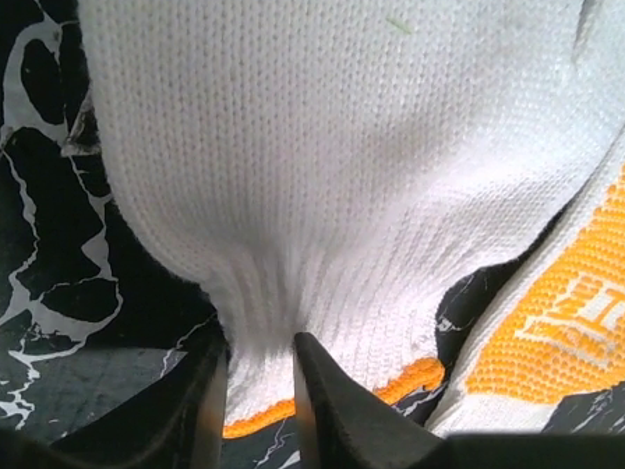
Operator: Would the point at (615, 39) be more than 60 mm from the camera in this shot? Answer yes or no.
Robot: Yes
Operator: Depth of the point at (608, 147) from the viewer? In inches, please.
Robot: 6.0
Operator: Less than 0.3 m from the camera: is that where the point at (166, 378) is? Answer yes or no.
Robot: Yes
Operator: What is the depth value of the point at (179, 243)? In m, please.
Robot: 0.117
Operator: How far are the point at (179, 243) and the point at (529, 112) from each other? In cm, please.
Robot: 8.3
